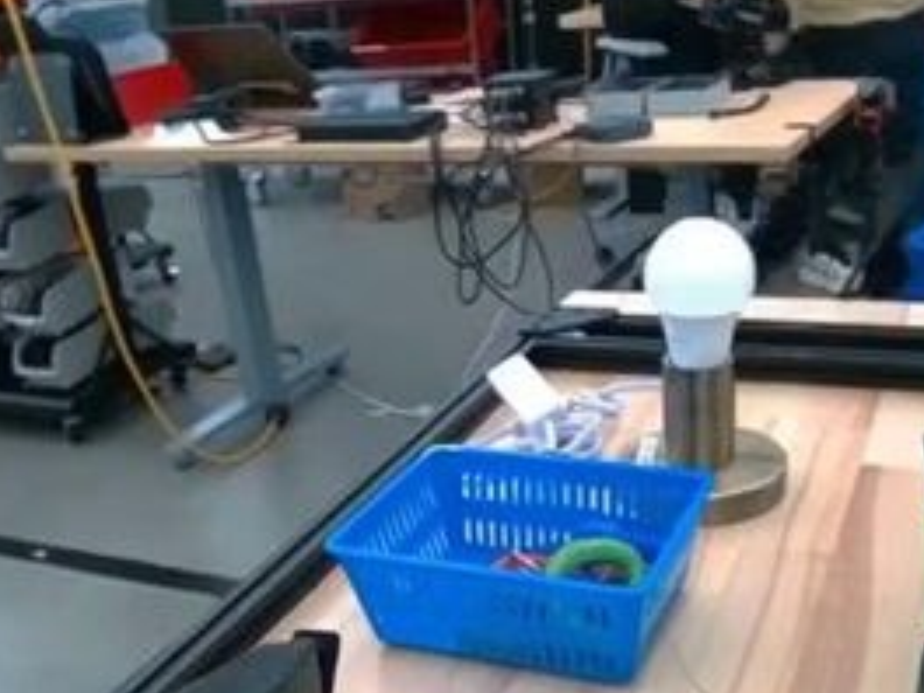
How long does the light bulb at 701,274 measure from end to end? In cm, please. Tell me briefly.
Judging from the image, the light bulb at 701,274 is about 7.7 centimetres long.

